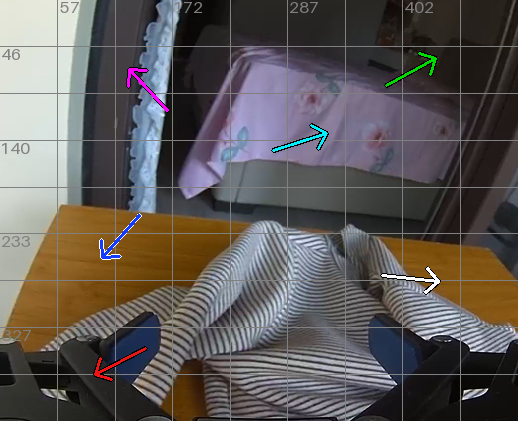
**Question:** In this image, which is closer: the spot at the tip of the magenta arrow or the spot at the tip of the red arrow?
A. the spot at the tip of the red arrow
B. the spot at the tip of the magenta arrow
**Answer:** A.

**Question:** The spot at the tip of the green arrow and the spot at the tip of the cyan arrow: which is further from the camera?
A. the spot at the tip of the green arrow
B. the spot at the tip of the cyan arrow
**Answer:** A.

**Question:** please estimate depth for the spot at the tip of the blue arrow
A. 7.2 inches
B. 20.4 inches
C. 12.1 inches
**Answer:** C.

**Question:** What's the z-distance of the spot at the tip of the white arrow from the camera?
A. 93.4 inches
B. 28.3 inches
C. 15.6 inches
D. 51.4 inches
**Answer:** C.

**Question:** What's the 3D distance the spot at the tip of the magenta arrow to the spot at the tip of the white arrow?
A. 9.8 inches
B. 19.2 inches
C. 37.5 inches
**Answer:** B.

